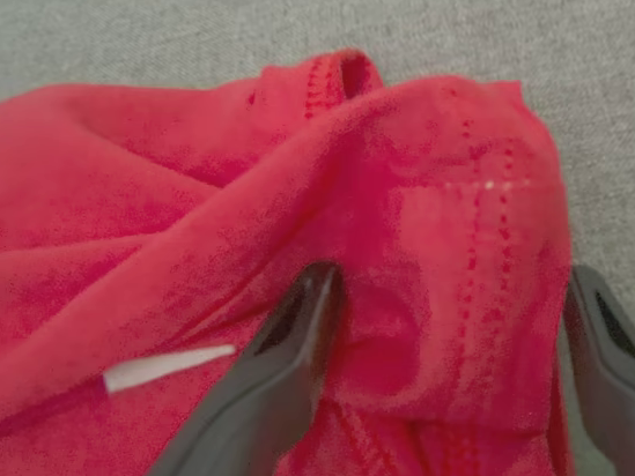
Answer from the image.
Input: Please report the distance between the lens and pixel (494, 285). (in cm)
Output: 8.5 centimeters
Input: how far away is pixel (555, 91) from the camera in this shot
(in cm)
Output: 11.5 centimeters
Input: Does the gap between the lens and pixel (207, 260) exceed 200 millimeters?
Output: Nope
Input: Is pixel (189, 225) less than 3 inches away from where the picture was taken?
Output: Nope
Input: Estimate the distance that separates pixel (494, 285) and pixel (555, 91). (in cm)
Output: 5.5 centimeters
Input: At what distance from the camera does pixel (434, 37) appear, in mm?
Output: 132 millimeters
